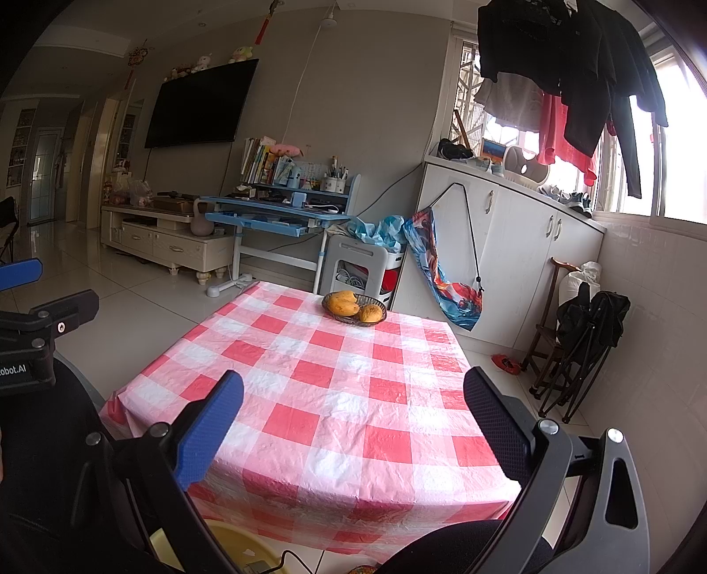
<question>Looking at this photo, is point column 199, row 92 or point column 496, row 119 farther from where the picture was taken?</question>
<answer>point column 199, row 92</answer>
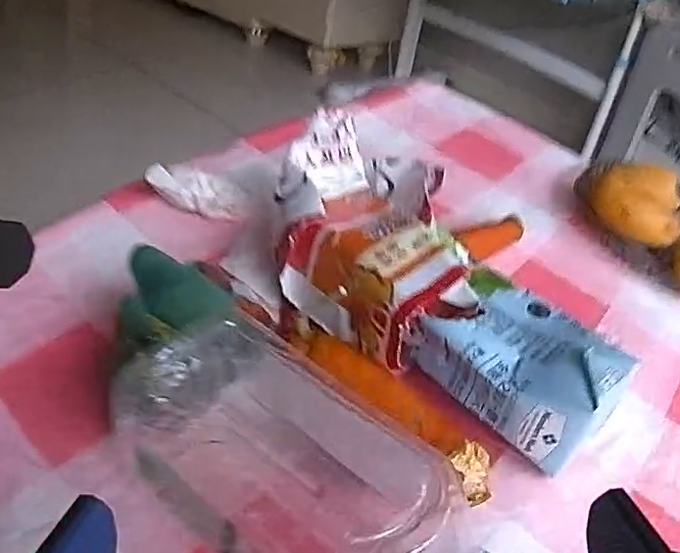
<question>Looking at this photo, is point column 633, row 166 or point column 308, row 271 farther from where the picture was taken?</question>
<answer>point column 633, row 166</answer>
